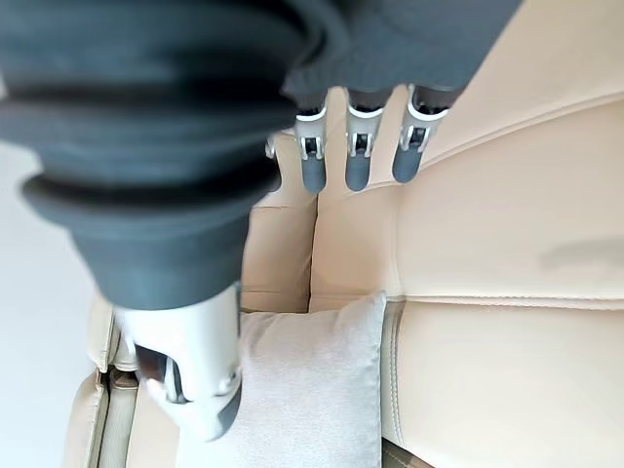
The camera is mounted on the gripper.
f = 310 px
1. I need to know which of the spot at x=481, y=390 and the spot at x=542, y=439 is farther from the camera.
1) the spot at x=481, y=390
2) the spot at x=542, y=439
1
2. Estimate the camera's range to the spot at x=163, y=302.
1) 115 millimetres
2) 179 millimetres
3) 47 millimetres
4) 73 millimetres
4
3. Tell me the distance from the viewpoint to the spot at x=576, y=253.
1) 1084 millimetres
2) 446 millimetres
3) 286 millimetres
4) 695 millimetres
3
4. am i right that the spot at x=399, y=253 is further from camera than the spot at x=551, y=237
1) Yes
2) No
1
